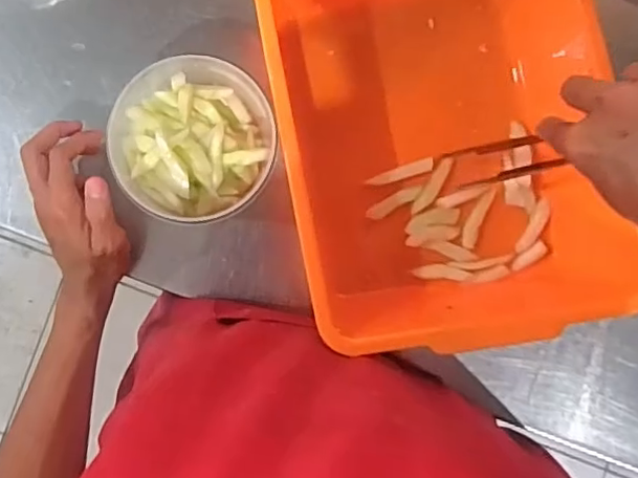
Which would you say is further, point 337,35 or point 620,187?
point 337,35

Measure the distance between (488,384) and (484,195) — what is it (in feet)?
0.511

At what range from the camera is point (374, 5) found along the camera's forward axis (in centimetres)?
54.0

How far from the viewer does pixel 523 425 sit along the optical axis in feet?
1.898

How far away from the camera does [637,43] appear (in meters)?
0.628

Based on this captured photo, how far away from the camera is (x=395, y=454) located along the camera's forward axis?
32.7 cm

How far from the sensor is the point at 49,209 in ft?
1.476

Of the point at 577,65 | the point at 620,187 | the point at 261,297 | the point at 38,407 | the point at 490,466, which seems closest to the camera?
the point at 620,187

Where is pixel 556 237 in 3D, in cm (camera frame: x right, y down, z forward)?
(19.3, -0.8, 58.2)

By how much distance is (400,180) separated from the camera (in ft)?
1.786

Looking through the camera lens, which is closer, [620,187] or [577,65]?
[620,187]

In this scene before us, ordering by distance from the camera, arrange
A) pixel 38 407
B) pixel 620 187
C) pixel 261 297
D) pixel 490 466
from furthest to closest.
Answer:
pixel 261 297, pixel 38 407, pixel 490 466, pixel 620 187

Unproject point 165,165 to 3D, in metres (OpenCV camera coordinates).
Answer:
(-0.120, -0.057, 0.462)

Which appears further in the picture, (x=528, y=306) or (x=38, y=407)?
(x=528, y=306)

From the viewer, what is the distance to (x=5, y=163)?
1.666ft

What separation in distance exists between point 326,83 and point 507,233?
0.643 feet

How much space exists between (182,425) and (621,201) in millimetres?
242

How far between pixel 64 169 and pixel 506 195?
1.216 ft

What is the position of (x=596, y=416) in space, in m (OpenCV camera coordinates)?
(0.214, 0.136, 0.589)

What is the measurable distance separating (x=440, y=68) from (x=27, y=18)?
15.00 inches

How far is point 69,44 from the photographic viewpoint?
1.678 feet

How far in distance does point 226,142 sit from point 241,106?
0.043 meters

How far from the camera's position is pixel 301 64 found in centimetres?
53.8
